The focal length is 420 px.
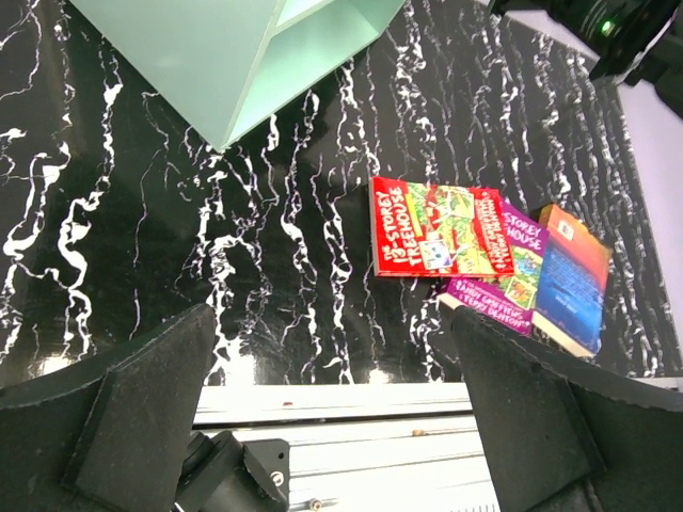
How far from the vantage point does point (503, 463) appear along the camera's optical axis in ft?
0.35

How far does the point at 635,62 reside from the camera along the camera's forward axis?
317mm

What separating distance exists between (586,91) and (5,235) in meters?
1.03

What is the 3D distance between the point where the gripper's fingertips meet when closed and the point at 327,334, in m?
0.33

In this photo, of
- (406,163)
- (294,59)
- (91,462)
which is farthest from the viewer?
(406,163)

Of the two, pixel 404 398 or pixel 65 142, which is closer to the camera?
pixel 65 142

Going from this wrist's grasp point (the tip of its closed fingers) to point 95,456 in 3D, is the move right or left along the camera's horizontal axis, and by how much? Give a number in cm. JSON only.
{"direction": "left", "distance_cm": 4.2}

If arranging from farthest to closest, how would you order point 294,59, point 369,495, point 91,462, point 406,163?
point 406,163 → point 294,59 → point 369,495 → point 91,462

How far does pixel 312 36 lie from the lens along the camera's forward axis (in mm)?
564

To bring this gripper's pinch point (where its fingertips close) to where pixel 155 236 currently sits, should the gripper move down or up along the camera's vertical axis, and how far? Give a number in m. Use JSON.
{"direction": "up", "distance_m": 0.043}

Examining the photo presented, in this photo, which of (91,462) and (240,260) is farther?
(240,260)

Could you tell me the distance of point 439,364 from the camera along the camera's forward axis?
53.3cm

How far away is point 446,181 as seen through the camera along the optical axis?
0.62 m

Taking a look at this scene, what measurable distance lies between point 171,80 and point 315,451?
416 millimetres

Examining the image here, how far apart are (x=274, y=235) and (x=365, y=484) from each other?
0.962ft

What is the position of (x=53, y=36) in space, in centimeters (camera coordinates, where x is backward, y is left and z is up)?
(-42.5, 29.9, 23.1)

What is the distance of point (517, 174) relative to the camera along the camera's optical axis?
70.4cm

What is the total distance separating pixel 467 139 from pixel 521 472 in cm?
64.5

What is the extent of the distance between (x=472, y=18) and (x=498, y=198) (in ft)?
1.31

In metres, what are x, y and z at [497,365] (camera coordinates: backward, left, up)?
(-0.110, -0.041, -0.028)

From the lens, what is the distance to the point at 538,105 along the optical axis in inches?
31.08

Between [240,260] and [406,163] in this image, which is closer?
[240,260]

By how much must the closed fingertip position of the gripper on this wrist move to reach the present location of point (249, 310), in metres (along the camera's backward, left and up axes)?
(-0.294, 0.098, -0.035)

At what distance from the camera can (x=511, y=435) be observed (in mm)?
102

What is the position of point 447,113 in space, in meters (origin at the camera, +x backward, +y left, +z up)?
(-0.665, -0.168, 0.235)

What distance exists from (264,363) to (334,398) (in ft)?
0.29

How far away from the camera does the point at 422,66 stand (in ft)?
2.19
